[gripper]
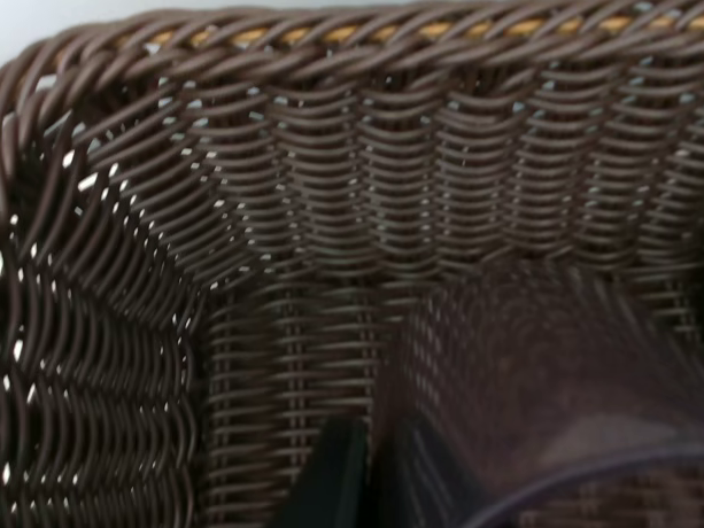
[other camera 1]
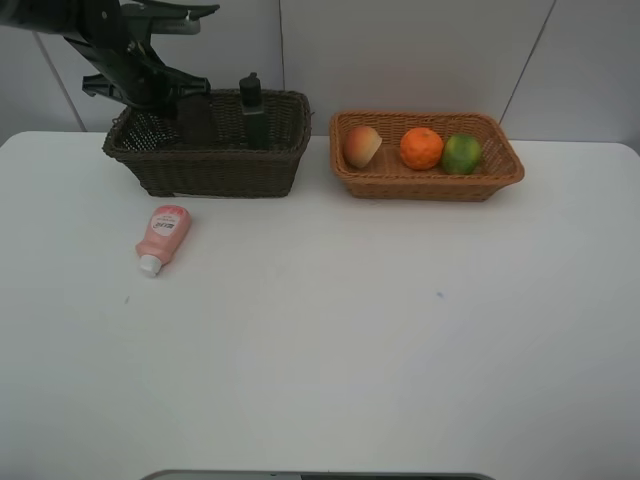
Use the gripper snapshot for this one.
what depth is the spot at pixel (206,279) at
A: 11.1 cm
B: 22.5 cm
B
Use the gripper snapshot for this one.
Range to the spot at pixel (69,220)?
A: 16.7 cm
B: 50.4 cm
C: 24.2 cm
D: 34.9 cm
A
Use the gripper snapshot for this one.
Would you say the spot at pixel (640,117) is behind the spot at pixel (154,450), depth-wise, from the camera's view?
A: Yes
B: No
B
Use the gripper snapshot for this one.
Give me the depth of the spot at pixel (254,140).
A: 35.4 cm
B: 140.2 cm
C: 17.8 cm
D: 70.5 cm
C
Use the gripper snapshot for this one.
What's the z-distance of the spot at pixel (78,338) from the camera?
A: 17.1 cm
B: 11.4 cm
A
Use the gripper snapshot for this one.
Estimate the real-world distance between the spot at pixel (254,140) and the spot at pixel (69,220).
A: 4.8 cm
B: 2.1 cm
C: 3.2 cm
A
